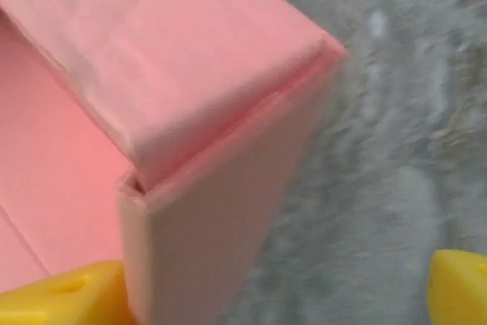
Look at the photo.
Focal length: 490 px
The lateral move that lines the hand up with the paper box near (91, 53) is 2.4 cm to the left.
From the viewpoint of this photo, the paper box is 6.2 cm away.
